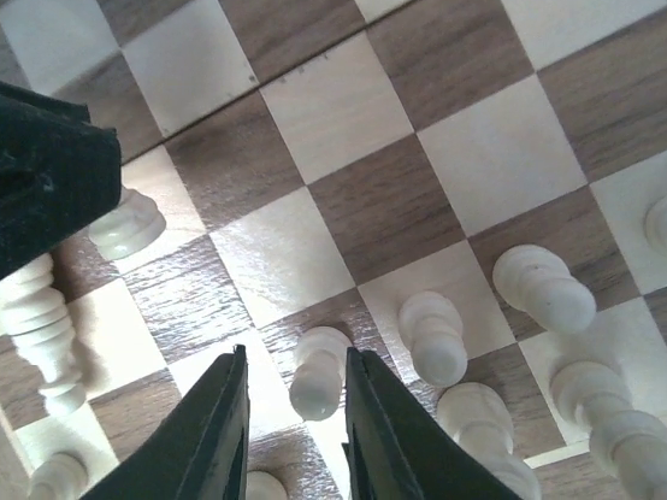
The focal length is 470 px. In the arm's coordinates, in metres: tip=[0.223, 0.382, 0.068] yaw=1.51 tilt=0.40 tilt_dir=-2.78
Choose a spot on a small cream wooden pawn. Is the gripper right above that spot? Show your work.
Small cream wooden pawn: at (535, 282)
Spot straight below the gripper: (311, 337)
Offset right in the image ≈ 0.049 m
Offset up in the image ≈ 0.019 m
Image right, in the arm's axes = (cos(yaw), sin(yaw)) = (cos(1.51), sin(1.51)) = (0.061, 0.998)
Image up, in the arm's axes = (-sin(yaw), cos(yaw)) = (-0.998, 0.061)
Move = offset right × image right + offset up × image up = 0.049 × (0.061, 0.998) + 0.019 × (-0.998, 0.061) = (-0.016, 0.050) m
Goal = tip + move = (0.223, 0.382) + (-0.016, 0.050) = (0.207, 0.432) m
Distance to move = √((-0.016)² + 0.050²) = 0.052 m
Lined up (within 0.02 m)? 0.052 ≥ 0.02, so no
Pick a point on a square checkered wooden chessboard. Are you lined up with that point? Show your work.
Square checkered wooden chessboard: at (430, 96)
Spot straight below the gripper: (311, 337)
Offset right in the image ≈ 0.028 m
Offset up in the image ≈ 0.060 m
Image right, in the arm's axes = (cos(yaw), sin(yaw)) = (cos(1.51), sin(1.51)) = (0.061, 0.998)
Image up, in the arm's axes = (-sin(yaw), cos(yaw)) = (-0.998, 0.061)
Move = offset right × image right + offset up × image up = 0.028 × (0.061, 0.998) + 0.060 × (-0.998, 0.061) = (-0.058, 0.032) m
Goal = tip + move = (0.223, 0.382) + (-0.058, 0.032) = (0.165, 0.414) m
Distance to move = √((-0.058)² + 0.032²) = 0.066 m
Lined up (within 0.02 m)? 0.066 ≥ 0.02, so no
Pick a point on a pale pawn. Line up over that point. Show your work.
Pale pawn: at (631, 445)
Spot straight below the gripper: (311, 337)
Offset right in the image ≈ 0.064 m
Offset up in the image ≈ -0.010 m
Image right, in the arm's axes = (cos(yaw), sin(yaw)) = (cos(1.51), sin(1.51)) = (0.061, 0.998)
Image up, in the arm's axes = (-sin(yaw), cos(yaw)) = (-0.998, 0.061)
Move = offset right × image right + offset up × image up = 0.064 × (0.061, 0.998) + (-0.010) × (-0.998, 0.061) = (0.014, 0.063) m
Goal = tip + move = (0.223, 0.382) + (0.014, 0.063) = (0.237, 0.445) m
Distance to move = √(0.014² + 0.063²) = 0.065 m
Lined up already (within 0.02 m)? 0.065 ≥ 0.02, so no
